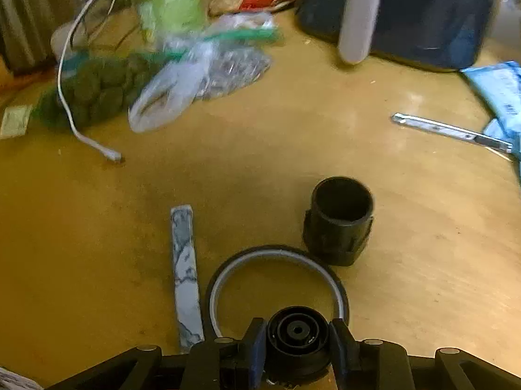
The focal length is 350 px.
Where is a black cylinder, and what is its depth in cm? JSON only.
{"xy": [339, 201], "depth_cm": 22.4}
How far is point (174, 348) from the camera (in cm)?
20.4
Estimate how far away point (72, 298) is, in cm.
21.7
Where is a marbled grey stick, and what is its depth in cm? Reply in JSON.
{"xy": [183, 249], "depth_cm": 22.9}
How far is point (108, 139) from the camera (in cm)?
30.1
